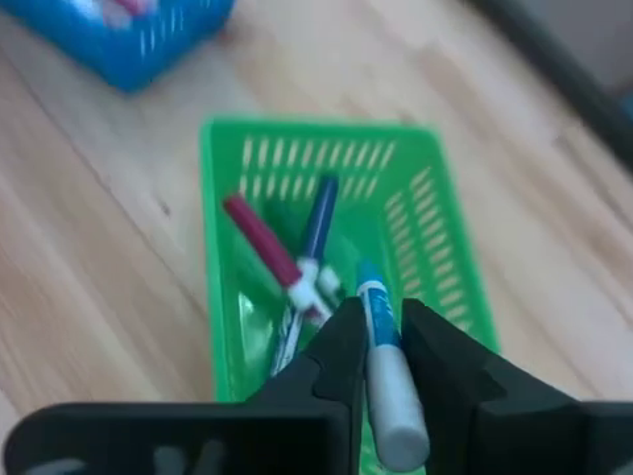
The spot at (313, 371) appears at a camera distance of 68 millimeters.
Along the camera's viewing axis, the spot at (533, 284) is 262 millimeters out.
The distance from the camera to the spot at (339, 314) is 95 millimeters.
Behind the spot at (497, 214), at a greater camera distance, sits the spot at (533, 36), by 62 millimeters.
The straight-line distance between the spot at (157, 177) and the spot at (313, 371) is 191 millimeters.
The straight-line distance between the spot at (533, 36) and the spot at (339, 314) is 351 millimeters.
The distance between the camera and the spot at (157, 177) comes out to 231 millimeters.
